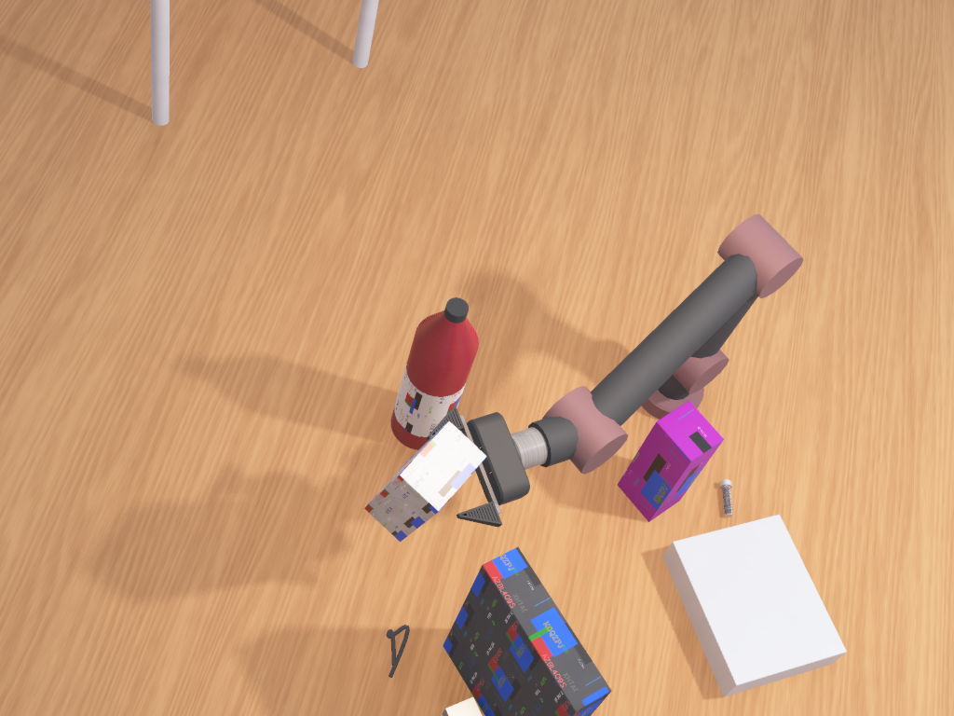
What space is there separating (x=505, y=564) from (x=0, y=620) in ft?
2.180

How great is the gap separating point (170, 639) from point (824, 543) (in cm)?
97.4

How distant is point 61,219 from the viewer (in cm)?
204.1

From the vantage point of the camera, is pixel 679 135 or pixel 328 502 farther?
pixel 679 135

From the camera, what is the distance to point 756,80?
2.529m

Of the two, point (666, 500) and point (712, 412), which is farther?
point (712, 412)

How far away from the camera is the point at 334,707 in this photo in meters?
1.713

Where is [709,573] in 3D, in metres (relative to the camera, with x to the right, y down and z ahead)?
(0.331, 0.308, 1.870)

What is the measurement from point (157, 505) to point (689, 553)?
75.4 cm

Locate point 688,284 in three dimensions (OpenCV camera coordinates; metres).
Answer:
(0.359, -0.124, 2.219)

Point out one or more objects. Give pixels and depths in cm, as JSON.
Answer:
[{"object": "box", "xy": [753, 604], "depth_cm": 185.8}]

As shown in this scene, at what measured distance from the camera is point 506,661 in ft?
5.283

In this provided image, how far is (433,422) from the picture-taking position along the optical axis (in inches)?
73.92

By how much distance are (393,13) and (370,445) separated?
91.5 centimetres

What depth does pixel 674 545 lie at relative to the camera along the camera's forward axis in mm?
1886

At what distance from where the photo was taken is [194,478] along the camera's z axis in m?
1.849

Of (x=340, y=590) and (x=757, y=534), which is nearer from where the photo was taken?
(x=340, y=590)

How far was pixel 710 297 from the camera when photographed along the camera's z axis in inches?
69.46
